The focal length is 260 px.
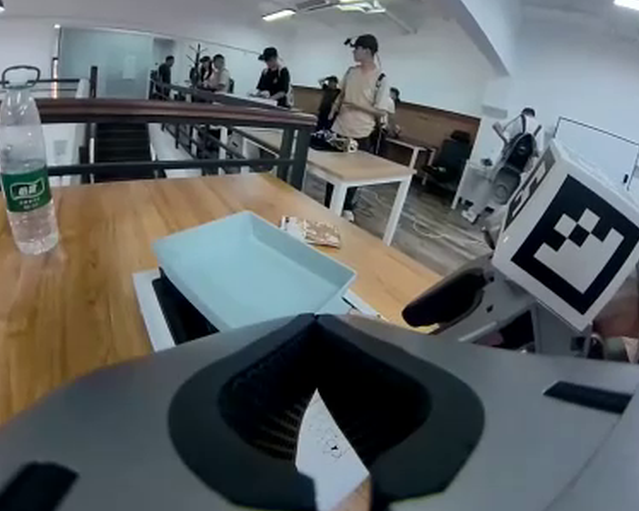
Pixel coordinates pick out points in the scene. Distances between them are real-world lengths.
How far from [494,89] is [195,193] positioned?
4212 mm

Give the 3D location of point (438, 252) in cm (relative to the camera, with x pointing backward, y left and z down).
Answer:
(-233.8, -110.7, -0.1)

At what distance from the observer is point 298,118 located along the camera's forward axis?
42.17 inches

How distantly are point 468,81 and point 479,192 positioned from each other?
1871 millimetres

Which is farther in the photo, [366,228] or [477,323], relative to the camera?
[366,228]

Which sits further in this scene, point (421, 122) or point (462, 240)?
point (421, 122)

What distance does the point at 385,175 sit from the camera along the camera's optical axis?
1493 mm

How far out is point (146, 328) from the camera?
33.6 cm

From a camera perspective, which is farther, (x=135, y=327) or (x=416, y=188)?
(x=416, y=188)

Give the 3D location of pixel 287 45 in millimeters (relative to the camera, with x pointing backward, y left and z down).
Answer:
(-4914, 765, -5069)

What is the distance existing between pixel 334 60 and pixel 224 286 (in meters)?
5.968

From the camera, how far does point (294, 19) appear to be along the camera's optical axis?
4421 mm

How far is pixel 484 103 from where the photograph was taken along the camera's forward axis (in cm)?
299.7

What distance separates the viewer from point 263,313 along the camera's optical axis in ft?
0.952

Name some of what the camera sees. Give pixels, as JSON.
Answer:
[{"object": "bottle", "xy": [24, 175]}]

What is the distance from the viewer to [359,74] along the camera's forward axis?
73.00 inches

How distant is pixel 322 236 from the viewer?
629 mm

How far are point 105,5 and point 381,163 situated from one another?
6.219 m
